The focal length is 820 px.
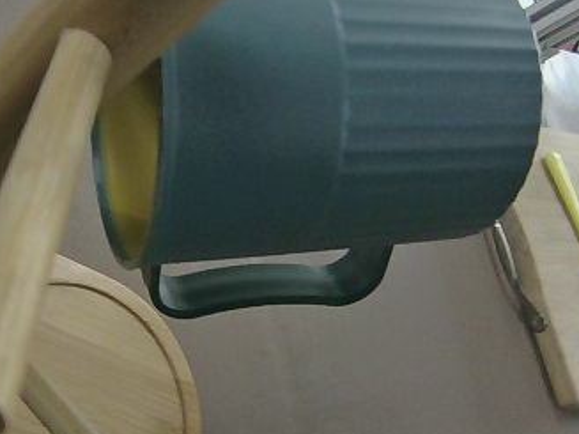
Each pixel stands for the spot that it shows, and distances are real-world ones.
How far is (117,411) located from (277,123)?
0.246m

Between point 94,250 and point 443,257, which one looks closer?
point 94,250

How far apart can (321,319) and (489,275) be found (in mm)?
190

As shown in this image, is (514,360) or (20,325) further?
(514,360)

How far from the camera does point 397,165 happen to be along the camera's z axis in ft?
0.632

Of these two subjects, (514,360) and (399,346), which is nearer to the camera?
(399,346)

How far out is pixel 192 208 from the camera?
178 millimetres

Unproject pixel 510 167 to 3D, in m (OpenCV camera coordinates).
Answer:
(0.053, -0.012, 0.206)

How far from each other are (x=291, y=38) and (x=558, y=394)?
52.9 centimetres

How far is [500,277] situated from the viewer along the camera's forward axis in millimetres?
655

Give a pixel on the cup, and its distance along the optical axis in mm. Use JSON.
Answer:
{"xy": [378, 110], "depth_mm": 186}

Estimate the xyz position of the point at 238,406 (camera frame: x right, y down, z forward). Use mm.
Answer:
(-27, 100, 440)

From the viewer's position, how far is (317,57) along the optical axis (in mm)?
179

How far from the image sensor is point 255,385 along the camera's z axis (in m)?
0.454

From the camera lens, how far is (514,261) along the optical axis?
66.6cm

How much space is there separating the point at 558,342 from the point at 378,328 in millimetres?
180

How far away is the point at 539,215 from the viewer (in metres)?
0.698

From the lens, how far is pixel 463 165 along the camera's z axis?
200mm
